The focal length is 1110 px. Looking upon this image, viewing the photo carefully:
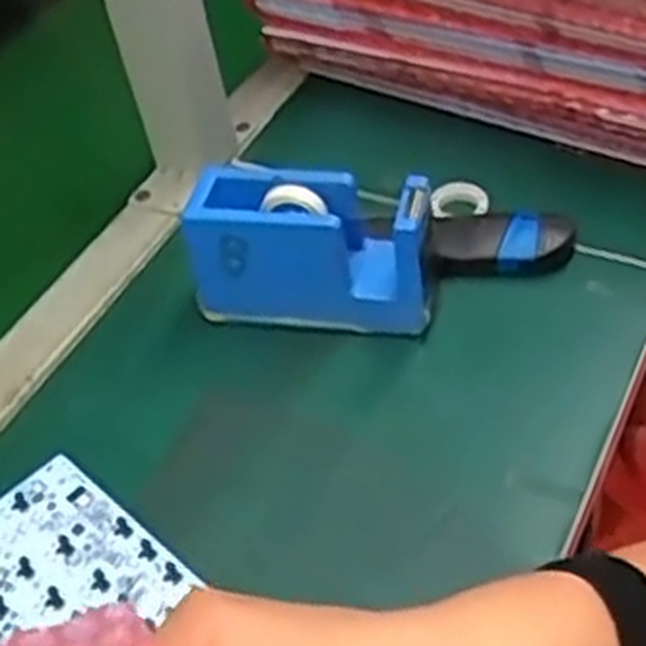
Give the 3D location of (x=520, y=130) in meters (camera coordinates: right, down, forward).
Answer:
(0.132, -0.128, 0.724)

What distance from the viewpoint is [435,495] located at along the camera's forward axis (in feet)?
1.803

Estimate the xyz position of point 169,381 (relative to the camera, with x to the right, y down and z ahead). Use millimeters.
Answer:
(-83, 31, 624)

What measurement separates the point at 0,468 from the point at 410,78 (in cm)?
34.9

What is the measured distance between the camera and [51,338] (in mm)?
642

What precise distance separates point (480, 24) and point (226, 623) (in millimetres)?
465

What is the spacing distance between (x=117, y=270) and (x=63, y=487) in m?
0.154

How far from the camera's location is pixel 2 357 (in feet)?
2.112

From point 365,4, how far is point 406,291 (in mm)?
228

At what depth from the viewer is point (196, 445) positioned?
0.605m

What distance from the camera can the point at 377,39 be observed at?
0.719 meters

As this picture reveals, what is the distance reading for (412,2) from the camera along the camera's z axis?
69.1cm

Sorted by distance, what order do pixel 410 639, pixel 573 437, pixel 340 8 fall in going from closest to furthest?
pixel 410 639 → pixel 573 437 → pixel 340 8

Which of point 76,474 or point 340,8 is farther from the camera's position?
point 340,8

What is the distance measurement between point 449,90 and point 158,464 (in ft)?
0.989

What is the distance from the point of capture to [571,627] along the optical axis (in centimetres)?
33.5

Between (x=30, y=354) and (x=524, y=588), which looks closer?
(x=524, y=588)

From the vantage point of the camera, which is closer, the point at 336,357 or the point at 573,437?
the point at 573,437

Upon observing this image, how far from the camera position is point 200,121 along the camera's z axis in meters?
0.703

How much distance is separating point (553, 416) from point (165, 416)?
0.208 meters

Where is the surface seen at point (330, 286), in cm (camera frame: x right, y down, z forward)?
(0.4, -2.0, 60.2)

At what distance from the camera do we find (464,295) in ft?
2.062

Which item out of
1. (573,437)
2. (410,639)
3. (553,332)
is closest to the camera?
(410,639)
